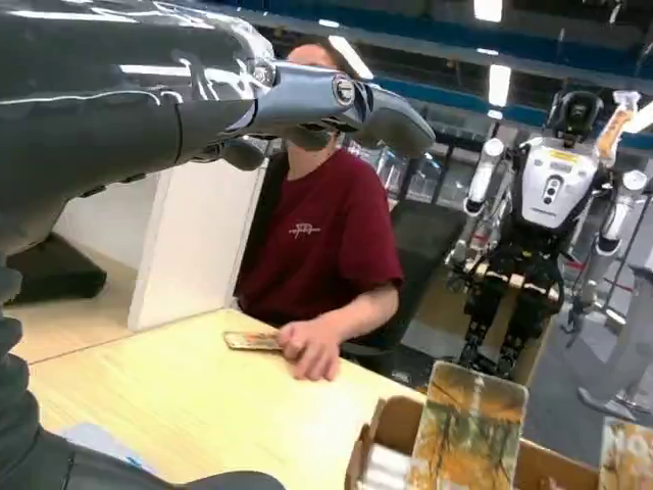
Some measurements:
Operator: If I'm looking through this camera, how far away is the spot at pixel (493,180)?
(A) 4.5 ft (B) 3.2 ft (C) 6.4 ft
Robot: (C) 6.4 ft
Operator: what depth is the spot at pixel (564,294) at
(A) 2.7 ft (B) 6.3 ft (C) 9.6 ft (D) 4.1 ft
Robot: (B) 6.3 ft
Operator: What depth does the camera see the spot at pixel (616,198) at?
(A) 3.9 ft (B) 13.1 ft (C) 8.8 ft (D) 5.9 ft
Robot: (D) 5.9 ft
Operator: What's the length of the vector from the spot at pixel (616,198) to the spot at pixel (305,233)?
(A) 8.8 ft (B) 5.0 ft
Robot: (B) 5.0 ft
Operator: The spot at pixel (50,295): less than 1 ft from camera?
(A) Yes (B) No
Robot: (B) No
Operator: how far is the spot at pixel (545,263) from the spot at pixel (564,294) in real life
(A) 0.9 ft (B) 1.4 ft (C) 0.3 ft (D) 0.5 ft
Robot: (D) 0.5 ft
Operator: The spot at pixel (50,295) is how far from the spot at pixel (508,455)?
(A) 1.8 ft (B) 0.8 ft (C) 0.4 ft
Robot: (A) 1.8 ft
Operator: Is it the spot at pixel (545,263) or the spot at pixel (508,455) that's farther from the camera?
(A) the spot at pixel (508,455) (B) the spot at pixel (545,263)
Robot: (B) the spot at pixel (545,263)
